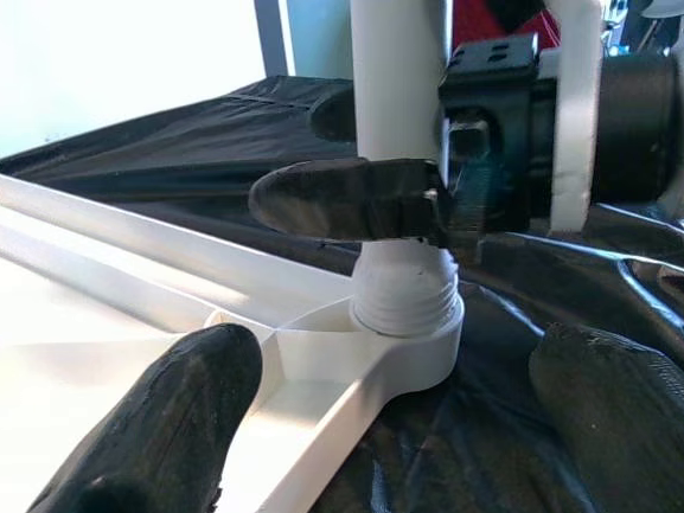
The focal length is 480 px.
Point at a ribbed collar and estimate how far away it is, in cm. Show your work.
Location: (407, 303)
Edge pixels: (352, 291), (457, 286)
Size in pixels = √((457 − 352)² + (291 − 286)²) = 105 px
Actual size ≈ 4.7 cm
Depth = focal length × actual size / size in pixels = 480 × 4.7 / 105 = 21.5 cm
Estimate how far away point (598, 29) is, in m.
0.124
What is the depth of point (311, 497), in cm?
17.3
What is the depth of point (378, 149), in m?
0.171
